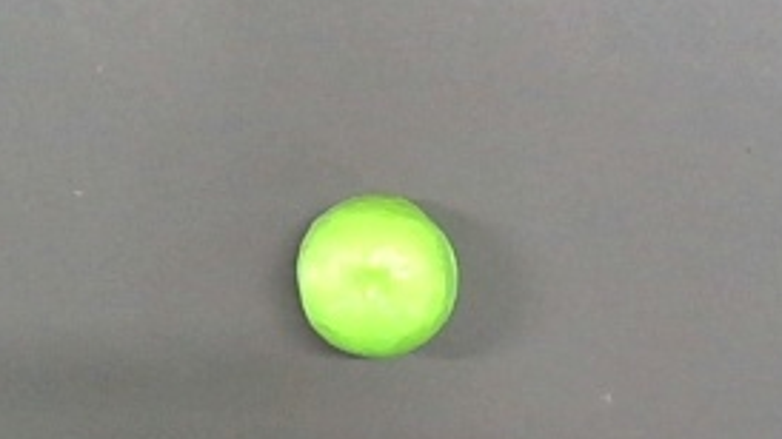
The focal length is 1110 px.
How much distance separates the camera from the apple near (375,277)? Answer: 50.4 centimeters from the camera.
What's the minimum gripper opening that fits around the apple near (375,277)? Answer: Something like 7.6 centimeters.
